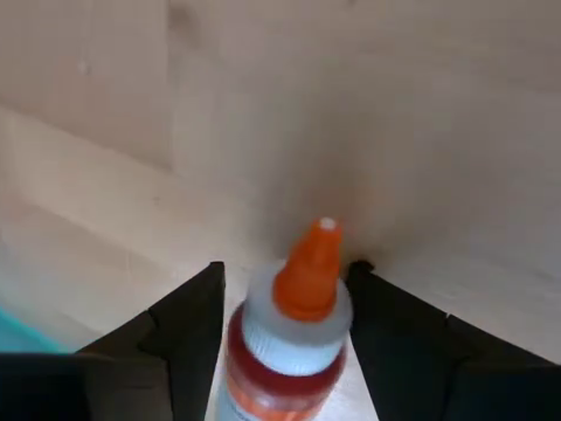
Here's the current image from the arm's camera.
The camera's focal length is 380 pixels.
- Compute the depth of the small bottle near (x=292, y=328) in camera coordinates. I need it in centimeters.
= 9
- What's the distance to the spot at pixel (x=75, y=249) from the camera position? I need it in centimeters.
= 16
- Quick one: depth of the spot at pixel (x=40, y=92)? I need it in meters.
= 0.11
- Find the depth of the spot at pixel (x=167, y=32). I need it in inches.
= 3
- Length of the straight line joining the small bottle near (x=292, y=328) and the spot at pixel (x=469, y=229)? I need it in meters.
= 0.04
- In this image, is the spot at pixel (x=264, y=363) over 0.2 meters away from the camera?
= No.
